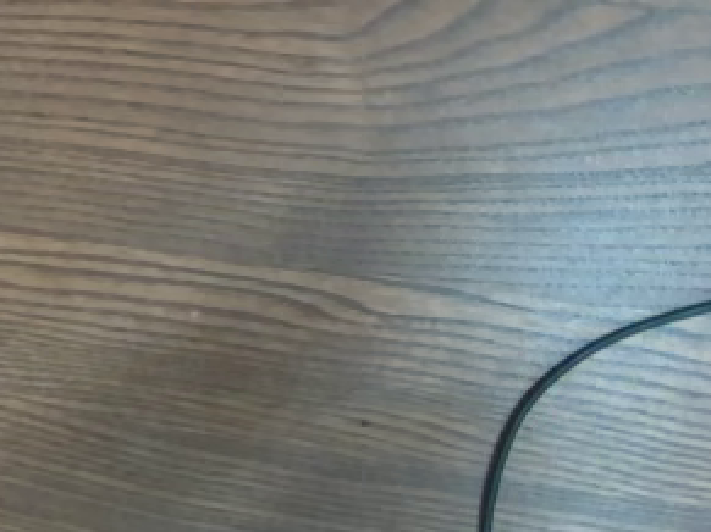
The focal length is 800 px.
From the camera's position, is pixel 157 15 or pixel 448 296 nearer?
pixel 448 296

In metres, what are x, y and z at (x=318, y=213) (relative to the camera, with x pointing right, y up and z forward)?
(-0.015, 0.021, 0.325)

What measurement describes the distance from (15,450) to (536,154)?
0.247 meters

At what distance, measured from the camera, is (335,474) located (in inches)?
12.46

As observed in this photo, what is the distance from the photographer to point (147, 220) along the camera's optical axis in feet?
1.090

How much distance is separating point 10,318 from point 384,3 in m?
0.204

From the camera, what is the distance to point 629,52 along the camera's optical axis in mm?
316

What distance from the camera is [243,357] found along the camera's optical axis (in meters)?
0.324

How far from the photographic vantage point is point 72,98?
34.0cm

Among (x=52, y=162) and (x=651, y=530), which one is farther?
(x=52, y=162)

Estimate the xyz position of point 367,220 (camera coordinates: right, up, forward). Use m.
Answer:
(0.005, 0.018, 0.322)

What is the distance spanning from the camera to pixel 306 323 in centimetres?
32.2

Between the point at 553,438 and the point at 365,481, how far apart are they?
0.250 feet

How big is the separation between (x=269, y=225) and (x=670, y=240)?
0.159 m

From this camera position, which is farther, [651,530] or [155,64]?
[155,64]

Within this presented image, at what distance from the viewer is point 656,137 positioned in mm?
313

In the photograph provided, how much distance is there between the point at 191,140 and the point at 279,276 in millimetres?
68

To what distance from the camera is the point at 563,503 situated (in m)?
0.307

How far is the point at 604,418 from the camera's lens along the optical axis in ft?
1.008

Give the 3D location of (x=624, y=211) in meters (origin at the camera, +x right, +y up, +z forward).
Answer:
(0.106, 0.022, 0.312)

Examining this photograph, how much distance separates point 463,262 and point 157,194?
129 millimetres
